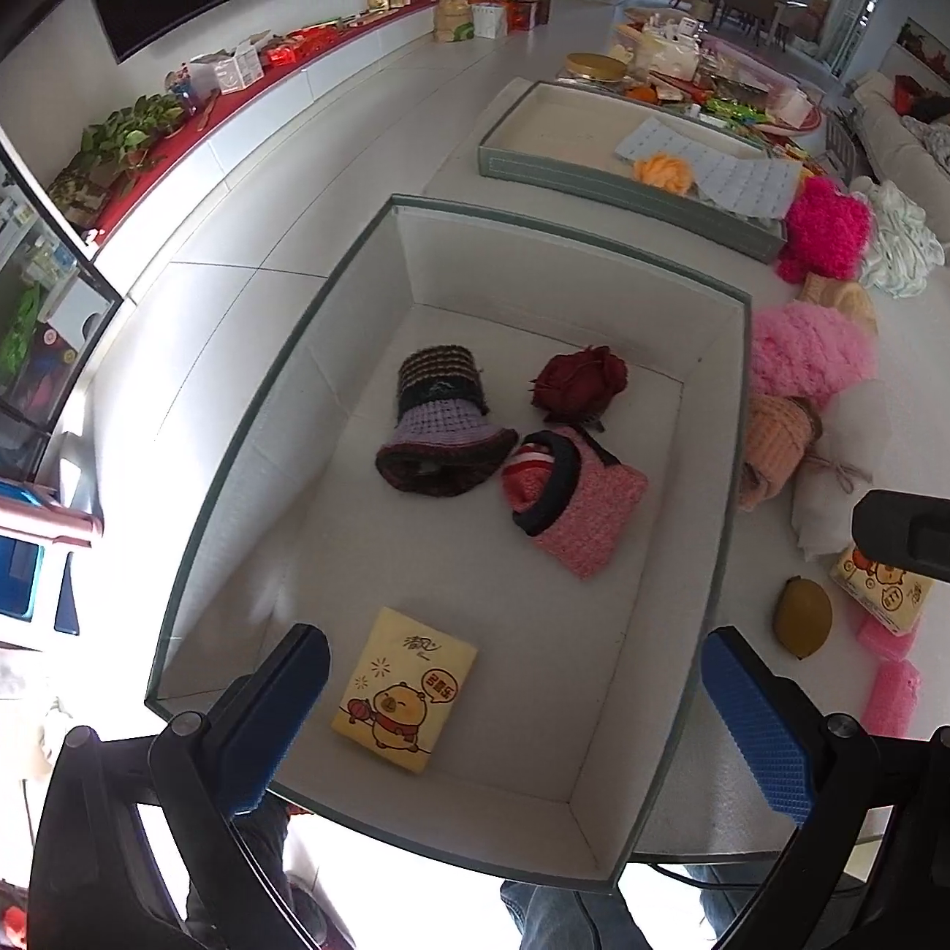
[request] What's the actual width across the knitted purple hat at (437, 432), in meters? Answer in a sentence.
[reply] Edge to edge, the knitted purple hat at (437, 432) spans 0.065 meters.
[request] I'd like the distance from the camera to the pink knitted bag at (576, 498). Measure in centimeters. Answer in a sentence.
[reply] The pink knitted bag at (576, 498) lies at roughly 21.7 centimeters from the camera.
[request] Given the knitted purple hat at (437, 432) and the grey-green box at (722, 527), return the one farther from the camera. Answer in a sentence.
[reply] Between the knitted purple hat at (437, 432) and the grey-green box at (722, 527), the more distant from the lens is the knitted purple hat.
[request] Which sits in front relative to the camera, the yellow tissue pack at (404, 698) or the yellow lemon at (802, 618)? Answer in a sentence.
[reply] When the yellow tissue pack at (404, 698) and the yellow lemon at (802, 618) are compared by distance to the camera, the closer is the yellow tissue pack.
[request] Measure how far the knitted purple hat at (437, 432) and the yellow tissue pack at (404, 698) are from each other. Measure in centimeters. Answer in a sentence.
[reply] Between the knitted purple hat at (437, 432) and the yellow tissue pack at (404, 698), the distance is 13.2 centimeters.
